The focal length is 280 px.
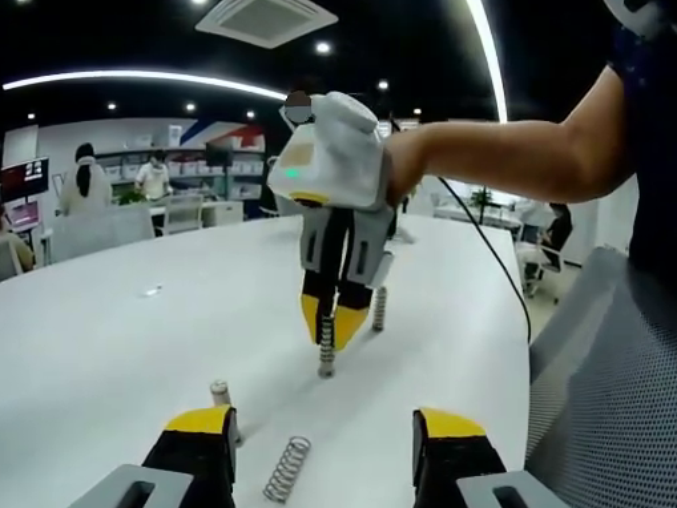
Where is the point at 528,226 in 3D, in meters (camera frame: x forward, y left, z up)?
(3.263, -2.641, 0.438)

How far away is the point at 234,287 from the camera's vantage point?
47.8 cm

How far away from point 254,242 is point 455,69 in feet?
13.154

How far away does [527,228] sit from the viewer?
3.275 metres

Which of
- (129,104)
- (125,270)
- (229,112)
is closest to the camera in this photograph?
(125,270)

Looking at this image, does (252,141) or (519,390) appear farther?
(252,141)

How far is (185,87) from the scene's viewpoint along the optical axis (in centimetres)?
371.8

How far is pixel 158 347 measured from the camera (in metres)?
0.273

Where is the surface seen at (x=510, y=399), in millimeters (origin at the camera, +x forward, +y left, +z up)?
(213, -172, -139)

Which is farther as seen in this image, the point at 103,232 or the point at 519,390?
the point at 103,232

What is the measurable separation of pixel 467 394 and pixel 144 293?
53.0 centimetres

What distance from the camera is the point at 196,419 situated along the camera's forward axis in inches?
3.19

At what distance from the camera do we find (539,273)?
9.261 feet

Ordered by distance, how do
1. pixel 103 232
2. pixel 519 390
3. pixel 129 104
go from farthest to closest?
pixel 129 104 > pixel 103 232 > pixel 519 390

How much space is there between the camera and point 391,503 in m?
0.122

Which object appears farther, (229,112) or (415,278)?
(229,112)

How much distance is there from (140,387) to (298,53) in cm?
431.1

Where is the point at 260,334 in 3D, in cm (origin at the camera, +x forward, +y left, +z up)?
(32.8, 9.7, -9.8)

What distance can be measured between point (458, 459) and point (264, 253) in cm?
72.0

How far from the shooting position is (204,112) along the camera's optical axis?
431.1 cm

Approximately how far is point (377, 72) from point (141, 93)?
3833mm

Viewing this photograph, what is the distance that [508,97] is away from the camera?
10.906 ft

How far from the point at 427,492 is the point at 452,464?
1.1cm
